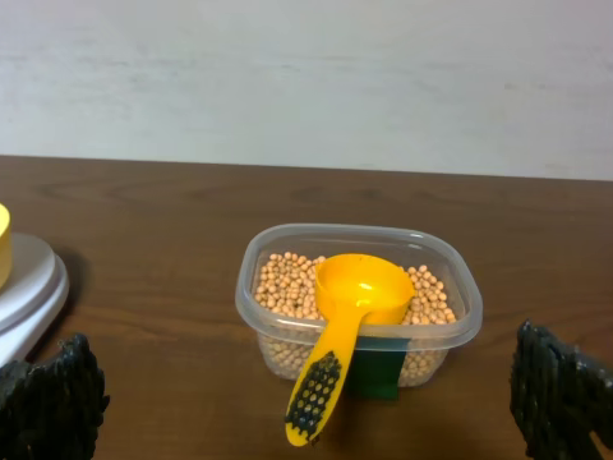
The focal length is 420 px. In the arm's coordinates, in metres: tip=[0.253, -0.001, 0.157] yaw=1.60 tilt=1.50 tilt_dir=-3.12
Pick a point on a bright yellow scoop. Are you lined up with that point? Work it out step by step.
Bright yellow scoop: pixel (341, 325)
Spot straight below the gripper: below the image
Offset right in the image ≈ 0.027 m
Offset up in the image ≈ 0.114 m
Image right, in the arm's axes = (cos(yaw), sin(yaw)) = (cos(1.60), sin(1.60)) = (-0.029, 1.000)
Image up, in the arm's axes = (-sin(yaw), cos(yaw)) = (-1.000, -0.029)
Move = offset right · image right + offset up · image up = 0.027 · (-0.029, 1.000) + 0.114 · (-1.000, -0.029) = (-0.115, 0.024) m
New position = tip + move = (0.253, -0.001) + (-0.115, 0.024) = (0.138, 0.023) m
Length of the move = √((-0.115)² + 0.024²) = 0.117 m
Lined up (within 0.02 m)? 0.117 ≥ 0.02, so no
